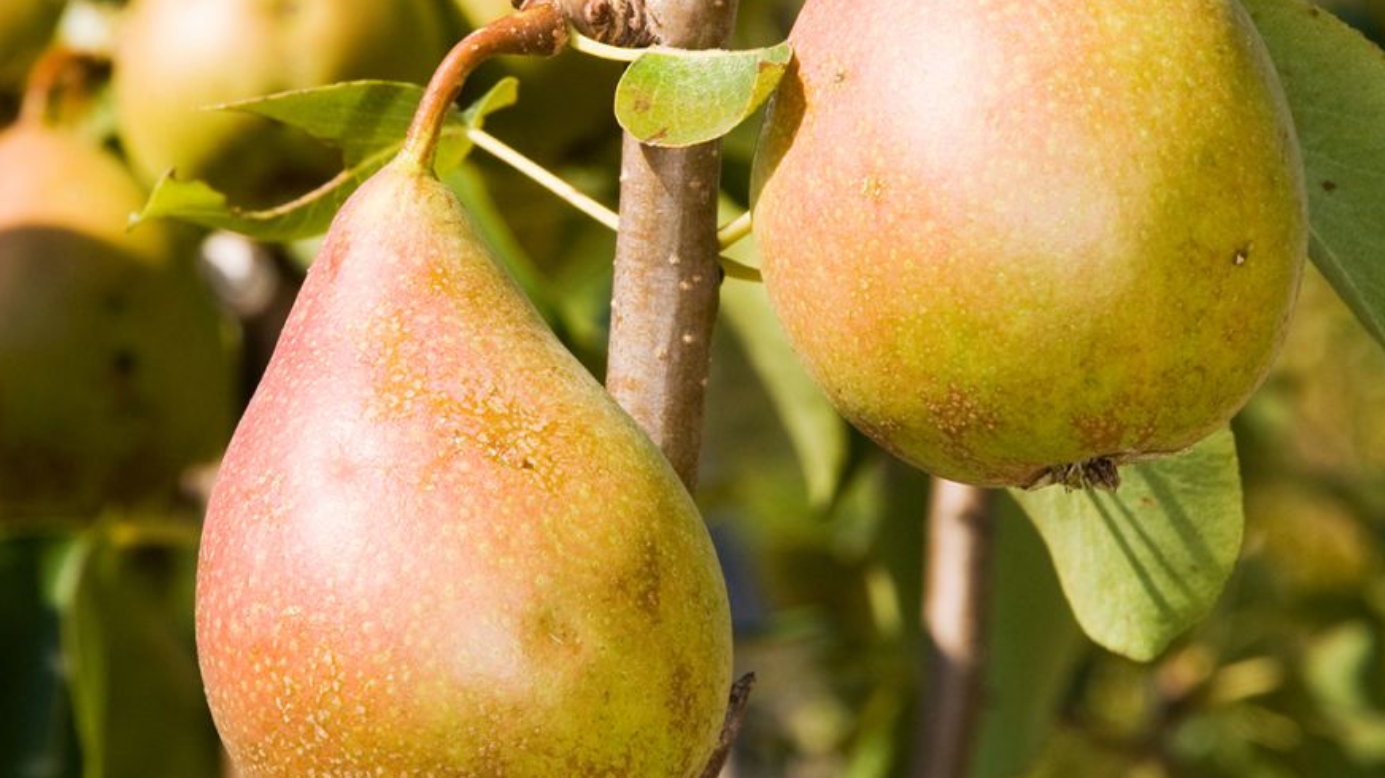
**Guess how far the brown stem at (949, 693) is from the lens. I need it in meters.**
0.639

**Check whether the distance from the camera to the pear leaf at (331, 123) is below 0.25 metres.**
No

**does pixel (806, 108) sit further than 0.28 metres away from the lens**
Yes

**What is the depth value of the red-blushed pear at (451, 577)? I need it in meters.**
0.380

